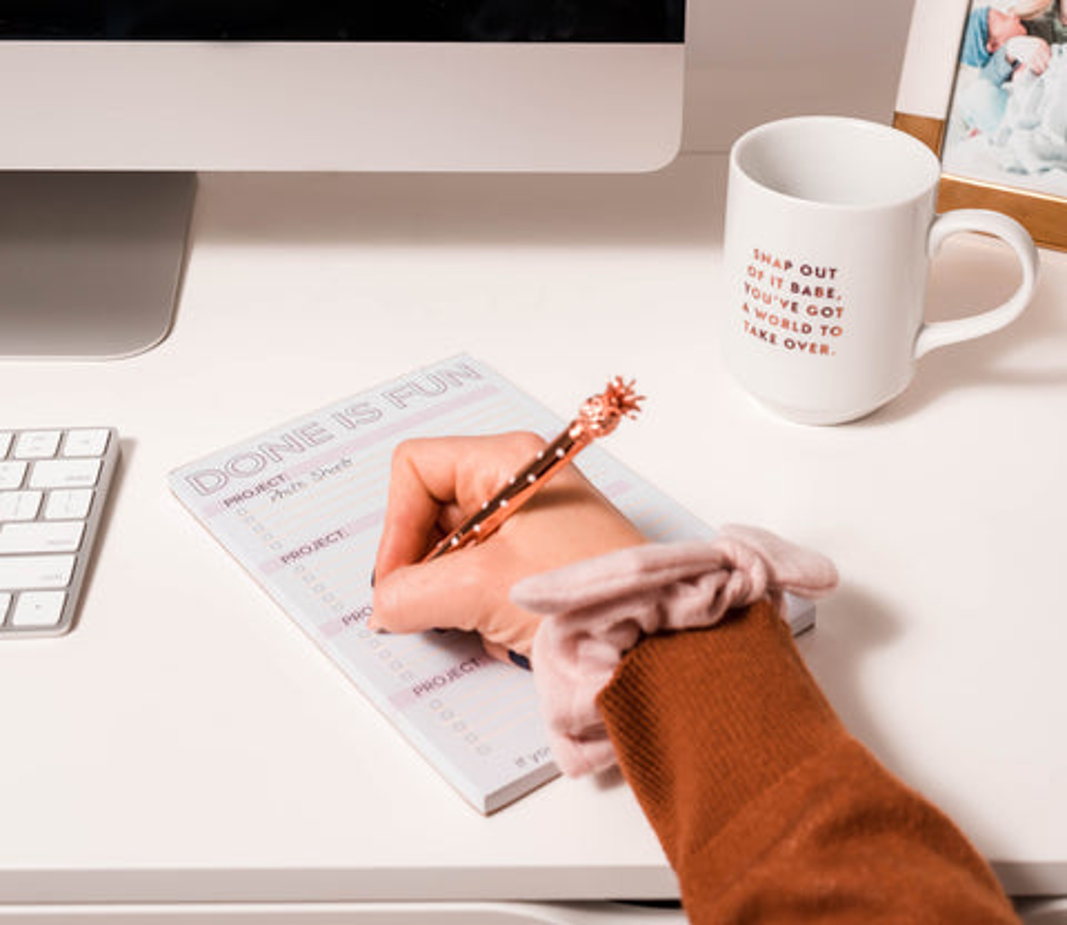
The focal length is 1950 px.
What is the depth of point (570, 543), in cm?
64.9
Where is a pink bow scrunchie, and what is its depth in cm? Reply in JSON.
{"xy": [643, 610], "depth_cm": 59.8}
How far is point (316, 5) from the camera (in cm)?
77.5
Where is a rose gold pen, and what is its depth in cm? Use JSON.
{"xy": [545, 463], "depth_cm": 64.2}
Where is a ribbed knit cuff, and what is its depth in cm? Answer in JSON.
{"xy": [714, 719], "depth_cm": 58.5}
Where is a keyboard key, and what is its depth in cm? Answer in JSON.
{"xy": [65, 474], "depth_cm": 73.3}
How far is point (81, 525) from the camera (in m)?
0.712
